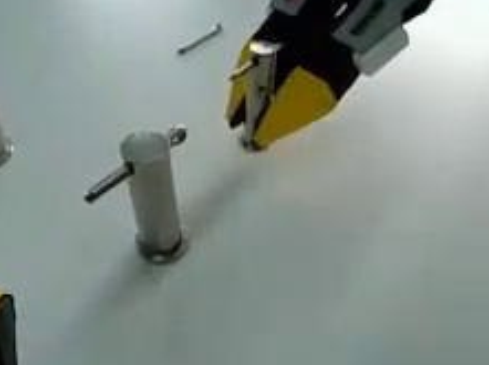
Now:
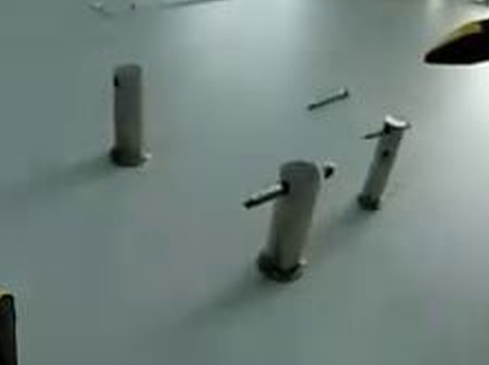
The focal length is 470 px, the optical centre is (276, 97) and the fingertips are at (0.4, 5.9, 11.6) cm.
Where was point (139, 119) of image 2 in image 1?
out of view
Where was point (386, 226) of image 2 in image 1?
[275, 168]
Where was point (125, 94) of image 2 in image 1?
out of view
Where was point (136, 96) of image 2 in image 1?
out of view
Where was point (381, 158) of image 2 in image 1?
[258, 93]
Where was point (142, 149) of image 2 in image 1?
[4, 143]
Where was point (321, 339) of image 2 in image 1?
[220, 319]
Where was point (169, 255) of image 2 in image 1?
[45, 255]
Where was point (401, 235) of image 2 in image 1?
[294, 176]
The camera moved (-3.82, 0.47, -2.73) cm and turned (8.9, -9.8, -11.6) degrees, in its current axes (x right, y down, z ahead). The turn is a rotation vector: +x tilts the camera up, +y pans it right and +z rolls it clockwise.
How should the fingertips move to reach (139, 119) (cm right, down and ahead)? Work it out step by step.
Same point in image 1: out of view, so can't triangulate
Estimated depth ≈ 28.7 cm
Right of the camera ≈ -8.6 cm
Down from the camera ≈ 1.4 cm
From the fingertips = (right, down, depth) − fingertips = (-8.6, 1.4, 28.7) − (0.4, 5.9, 11.6) = (-9.0, -4.5, 17.1) cm
Between the fingers? no
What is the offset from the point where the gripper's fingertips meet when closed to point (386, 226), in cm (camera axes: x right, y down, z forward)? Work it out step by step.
Same point in image 1: (275, 168)
Lens distortion: too large to triangulate
Estimated depth ≈ 28.3 cm
Right of the camera ≈ 6.9 cm
Down from the camera ≈ 8.2 cm
From the fingertips = (right, down, depth) − fingertips = (6.9, 8.2, 28.3) − (0.4, 5.9, 11.6) = (6.5, 2.3, 16.7) cm
Between the fingers? no
